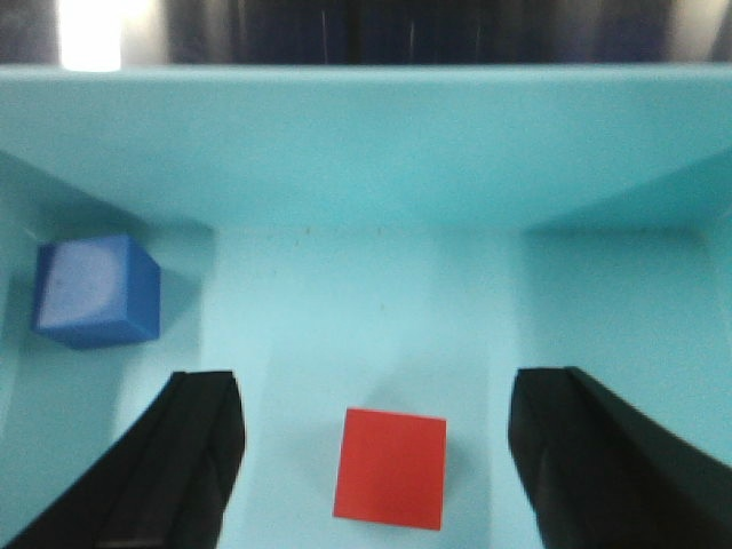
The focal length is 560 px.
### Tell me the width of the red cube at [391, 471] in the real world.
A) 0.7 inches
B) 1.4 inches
B

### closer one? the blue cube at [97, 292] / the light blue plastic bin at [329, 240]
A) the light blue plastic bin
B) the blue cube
B

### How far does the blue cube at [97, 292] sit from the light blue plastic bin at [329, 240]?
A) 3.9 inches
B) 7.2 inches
A

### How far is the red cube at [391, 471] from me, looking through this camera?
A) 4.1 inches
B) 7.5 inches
B

